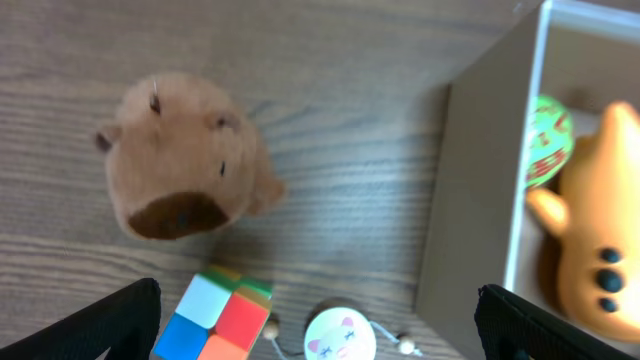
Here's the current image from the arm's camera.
With respect to the fingers, the brown plush is located on the left.
Right now, the yellow toy at (590, 216) is 8.4 inches from the gripper tips.
Right now, the green toy at (552, 141) is 7.0 inches from the gripper tips.
